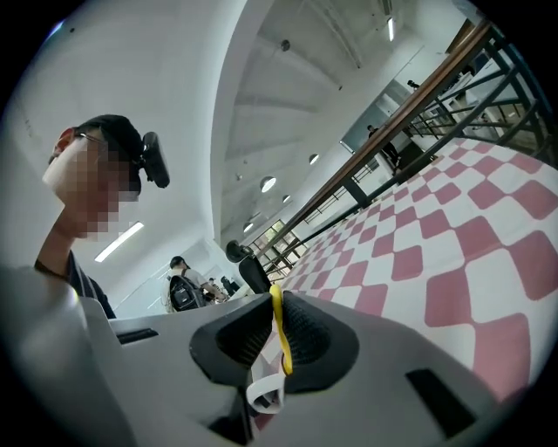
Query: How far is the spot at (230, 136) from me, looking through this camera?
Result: The camera is 277.0 centimeters from the spot at (230, 136).
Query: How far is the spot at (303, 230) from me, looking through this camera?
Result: The camera is 816.9 centimeters from the spot at (303, 230).
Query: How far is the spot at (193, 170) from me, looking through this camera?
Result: The camera is 191.8 centimeters from the spot at (193, 170).
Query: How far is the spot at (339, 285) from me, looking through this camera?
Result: The camera is 32.1 centimeters from the spot at (339, 285).
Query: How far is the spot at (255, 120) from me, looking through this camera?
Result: The camera is 289.9 centimeters from the spot at (255, 120).
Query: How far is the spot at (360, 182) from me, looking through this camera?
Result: The camera is 532.9 centimeters from the spot at (360, 182).
